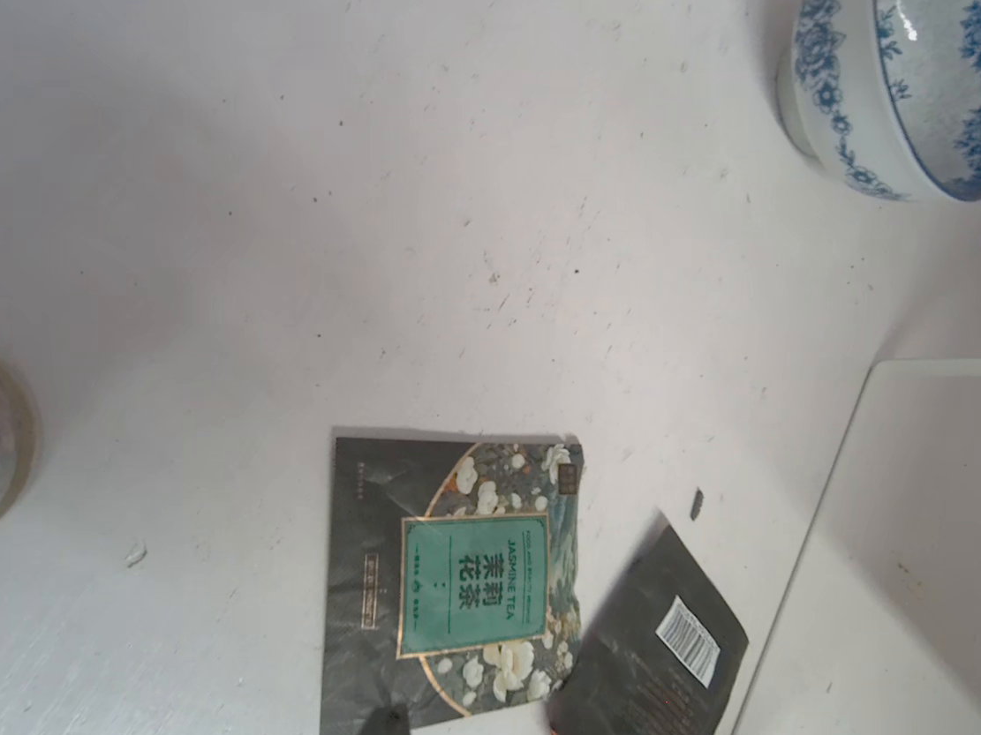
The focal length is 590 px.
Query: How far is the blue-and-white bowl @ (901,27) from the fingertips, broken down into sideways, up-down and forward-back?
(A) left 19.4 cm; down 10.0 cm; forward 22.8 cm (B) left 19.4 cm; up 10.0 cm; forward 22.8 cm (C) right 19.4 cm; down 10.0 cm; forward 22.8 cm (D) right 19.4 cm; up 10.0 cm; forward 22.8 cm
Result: D
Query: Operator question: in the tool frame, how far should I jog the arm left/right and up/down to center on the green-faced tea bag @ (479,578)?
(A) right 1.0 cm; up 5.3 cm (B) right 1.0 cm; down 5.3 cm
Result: B
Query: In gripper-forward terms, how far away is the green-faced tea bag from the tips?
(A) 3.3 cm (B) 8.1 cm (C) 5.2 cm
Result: B
